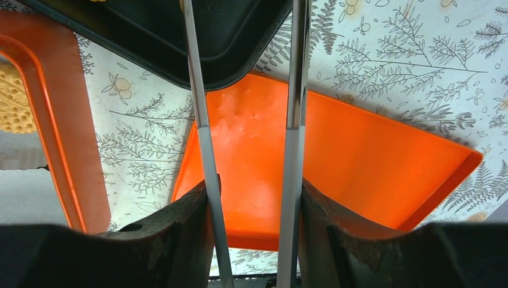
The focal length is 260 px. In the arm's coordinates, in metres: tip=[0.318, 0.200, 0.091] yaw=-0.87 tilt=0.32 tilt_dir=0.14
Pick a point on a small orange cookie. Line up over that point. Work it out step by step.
Small orange cookie: at (16, 118)
Spot straight below the gripper: (238, 111)
Error right in the image ~ -0.152 m
Error up in the image ~ 0.018 m, ignoring height (the point only appears below the landing spot because of the viewpoint)
Image right, in the arm's axes = (cos(yaw), sin(yaw)) = (cos(-0.87), sin(-0.87)) = (0.645, -0.764)
Image up, in the arm's axes = (-sin(yaw), cos(yaw)) = (0.764, 0.645)
Move = error right * image right + error up * image up = -0.152 * (0.645, -0.764) + 0.018 * (0.764, 0.645) = (-0.084, 0.128) m
Target = tip + move = (0.318, 0.200) + (-0.084, 0.128) = (0.234, 0.328) m
Distance to move = sqrt((-0.084)**2 + 0.128**2) = 0.153 m
Lined up before moving (within 0.02 m)? 0.153 >= 0.02, so no
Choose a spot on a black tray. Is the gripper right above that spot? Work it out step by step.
Black tray: at (133, 26)
Spot straight below the gripper: (238, 111)
Error right in the image ~ -0.066 m
Error up in the image ~ 0.070 m
Image right, in the arm's axes = (cos(yaw), sin(yaw)) = (cos(-0.87), sin(-0.87)) = (0.645, -0.764)
Image up, in the arm's axes = (-sin(yaw), cos(yaw)) = (0.764, 0.645)
Move = error right * image right + error up * image up = -0.066 * (0.645, -0.764) + 0.070 * (0.764, 0.645) = (0.011, 0.096) m
Target = tip + move = (0.318, 0.200) + (0.011, 0.096) = (0.329, 0.296) m
Distance to move = sqrt(0.011**2 + 0.096**2) = 0.097 m
Lined up (within 0.02 m)? 0.097 >= 0.02, so no
